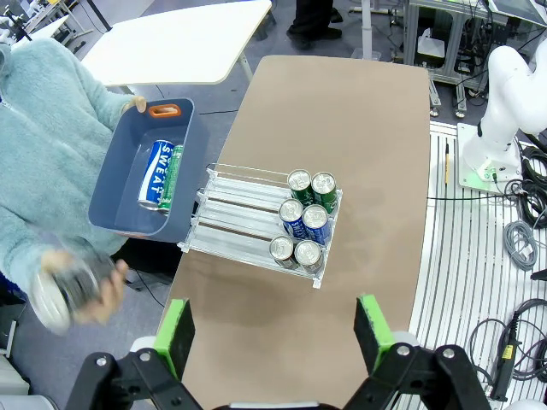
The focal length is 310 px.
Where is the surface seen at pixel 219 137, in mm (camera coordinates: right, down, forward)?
(-396, -492, 2110)

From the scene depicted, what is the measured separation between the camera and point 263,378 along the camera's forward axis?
631mm

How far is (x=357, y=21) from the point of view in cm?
236.8

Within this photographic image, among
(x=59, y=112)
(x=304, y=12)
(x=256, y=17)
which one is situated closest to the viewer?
(x=59, y=112)

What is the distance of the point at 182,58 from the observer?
1173 millimetres

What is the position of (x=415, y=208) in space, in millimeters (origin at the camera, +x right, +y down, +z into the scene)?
(350, 5, 715)

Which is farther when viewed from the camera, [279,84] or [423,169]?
[279,84]

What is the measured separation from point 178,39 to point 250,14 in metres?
0.359

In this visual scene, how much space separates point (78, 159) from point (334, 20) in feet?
8.458

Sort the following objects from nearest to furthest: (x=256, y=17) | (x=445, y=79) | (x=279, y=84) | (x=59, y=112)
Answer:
1. (x=59, y=112)
2. (x=279, y=84)
3. (x=256, y=17)
4. (x=445, y=79)

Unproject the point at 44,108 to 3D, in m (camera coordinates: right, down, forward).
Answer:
(-0.484, -0.205, 0.493)

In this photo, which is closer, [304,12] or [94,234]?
[94,234]

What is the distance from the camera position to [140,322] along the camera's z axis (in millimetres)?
1659

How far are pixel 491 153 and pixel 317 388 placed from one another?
2.604ft

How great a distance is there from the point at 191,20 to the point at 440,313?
162.4 cm

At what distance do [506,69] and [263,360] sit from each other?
2.916 ft

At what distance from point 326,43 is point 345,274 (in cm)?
222.5

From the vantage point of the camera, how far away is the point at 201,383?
2.135 feet

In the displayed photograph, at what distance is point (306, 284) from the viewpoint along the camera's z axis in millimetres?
701

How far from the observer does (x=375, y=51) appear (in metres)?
2.167

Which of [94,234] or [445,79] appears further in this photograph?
[445,79]

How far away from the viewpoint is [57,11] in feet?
10.207

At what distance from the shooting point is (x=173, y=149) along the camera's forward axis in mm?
582
